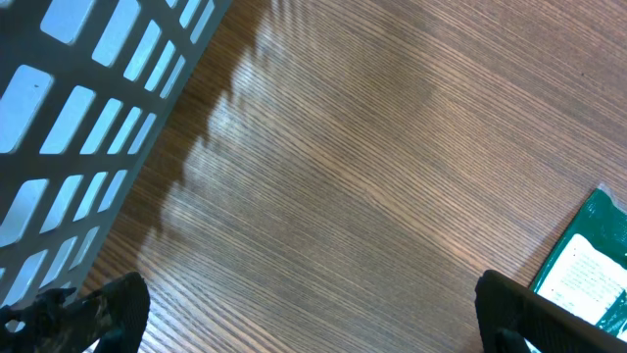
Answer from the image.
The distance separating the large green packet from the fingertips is 25.9 centimeters.
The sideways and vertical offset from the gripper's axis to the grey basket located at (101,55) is 8.8 centimeters left and 6.0 centimeters up.
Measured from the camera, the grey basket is 13.1 centimeters away.
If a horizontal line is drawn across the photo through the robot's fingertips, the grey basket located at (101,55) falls above it.
